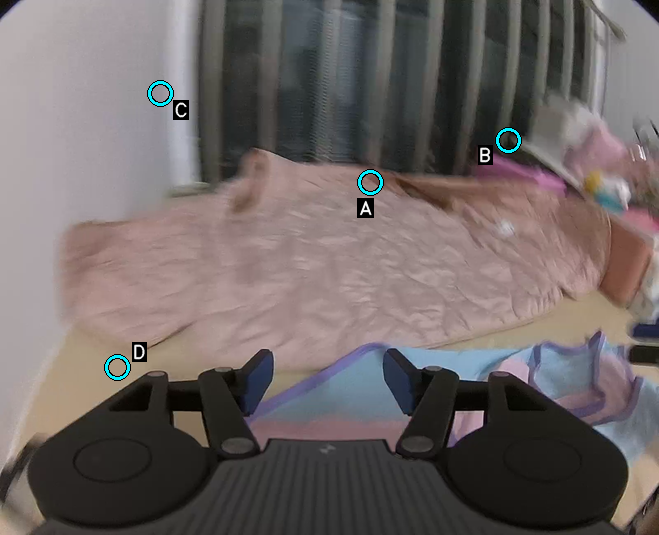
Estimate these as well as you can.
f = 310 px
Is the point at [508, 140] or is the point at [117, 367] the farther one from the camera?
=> the point at [508, 140]
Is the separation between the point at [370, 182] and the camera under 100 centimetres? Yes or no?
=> yes
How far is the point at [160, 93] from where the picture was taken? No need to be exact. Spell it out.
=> fifty-three centimetres
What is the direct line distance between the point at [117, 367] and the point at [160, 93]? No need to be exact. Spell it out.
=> sixty-one centimetres
